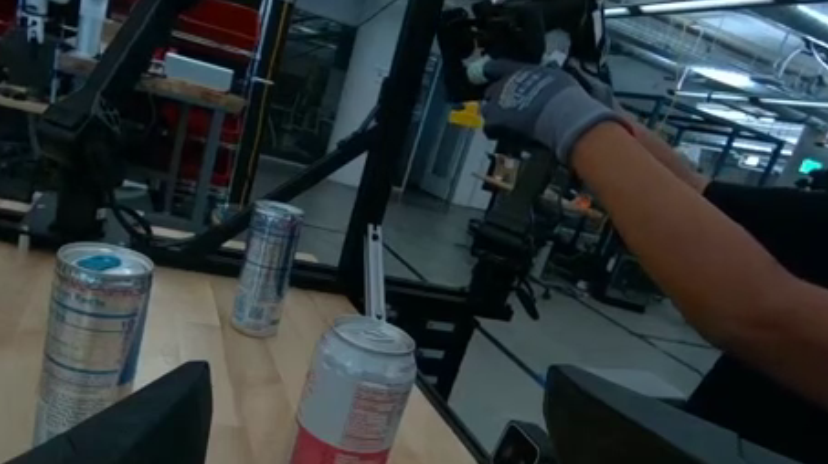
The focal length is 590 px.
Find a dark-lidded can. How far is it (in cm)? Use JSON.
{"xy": [275, 227], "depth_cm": 59.9}
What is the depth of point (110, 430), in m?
0.075
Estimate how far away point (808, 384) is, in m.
0.438
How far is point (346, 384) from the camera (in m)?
0.347
